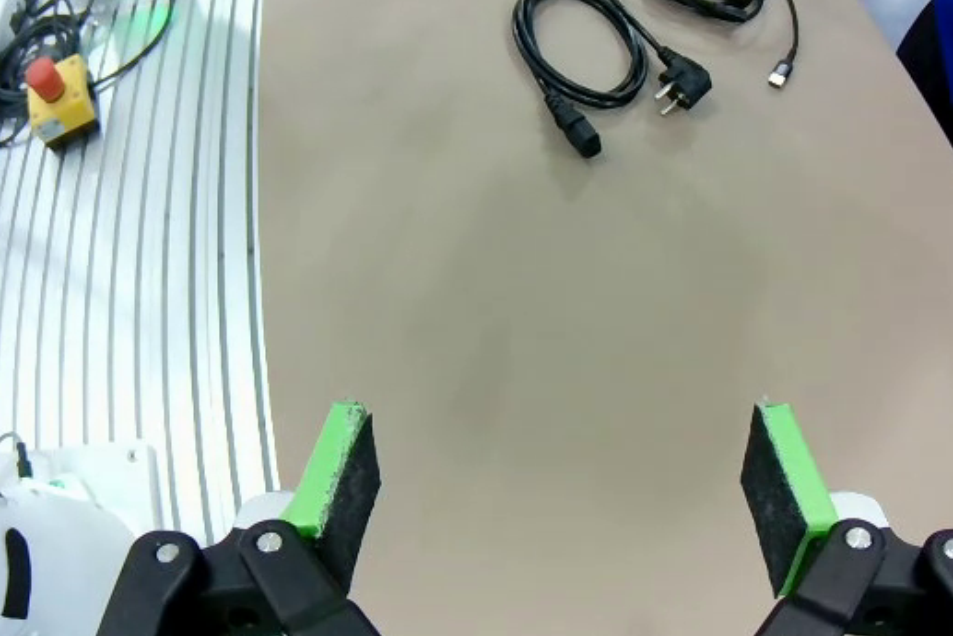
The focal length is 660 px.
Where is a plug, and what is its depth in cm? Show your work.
Location: (686, 80)
Endpoints: (658, 81), (710, 87)
Size in pixels = sqrt((710 - 658)^2 + (87 - 81)^2) = 52 px
Actual size: about 4.1 cm
Depth = focal length * actual size / size in pixels = 660 * 4.1 / 52 = 52.0 cm
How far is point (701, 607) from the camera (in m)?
0.348
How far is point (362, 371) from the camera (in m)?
0.398
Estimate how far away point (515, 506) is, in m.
0.369
